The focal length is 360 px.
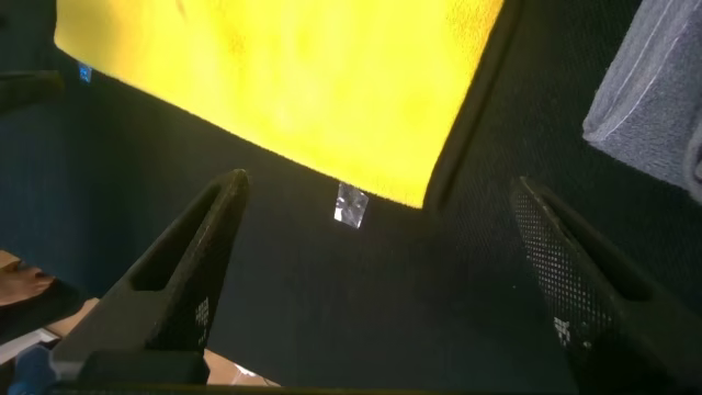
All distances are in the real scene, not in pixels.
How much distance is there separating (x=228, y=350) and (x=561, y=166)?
28.8cm

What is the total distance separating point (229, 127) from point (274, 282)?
116 millimetres

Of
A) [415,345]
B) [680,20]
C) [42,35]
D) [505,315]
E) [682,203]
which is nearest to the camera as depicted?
[680,20]

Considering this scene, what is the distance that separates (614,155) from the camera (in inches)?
6.13

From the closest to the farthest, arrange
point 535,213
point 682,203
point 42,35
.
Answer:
1. point 535,213
2. point 682,203
3. point 42,35

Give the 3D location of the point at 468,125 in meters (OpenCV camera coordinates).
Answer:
(0.062, -0.039, 0.184)

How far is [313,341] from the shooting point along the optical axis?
27.0cm

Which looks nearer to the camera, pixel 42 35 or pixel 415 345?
pixel 415 345

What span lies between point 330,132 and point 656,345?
174 mm

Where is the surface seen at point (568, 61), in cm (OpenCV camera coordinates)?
(10.2, -6.5, 16.4)

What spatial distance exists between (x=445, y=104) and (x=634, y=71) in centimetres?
7.8

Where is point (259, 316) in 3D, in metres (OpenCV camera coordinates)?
(-0.071, 0.091, 0.282)

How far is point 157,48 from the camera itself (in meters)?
0.234

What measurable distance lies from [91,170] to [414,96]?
0.898ft

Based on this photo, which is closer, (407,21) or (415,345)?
(407,21)

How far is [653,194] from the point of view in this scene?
16.8cm

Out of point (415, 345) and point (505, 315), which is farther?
point (415, 345)

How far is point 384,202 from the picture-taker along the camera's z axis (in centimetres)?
21.6

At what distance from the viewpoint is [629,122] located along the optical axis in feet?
0.472

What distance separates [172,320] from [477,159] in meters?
0.164

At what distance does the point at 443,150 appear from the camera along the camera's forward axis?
192 mm

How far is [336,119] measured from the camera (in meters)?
0.207

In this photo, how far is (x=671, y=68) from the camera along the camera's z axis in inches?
5.29
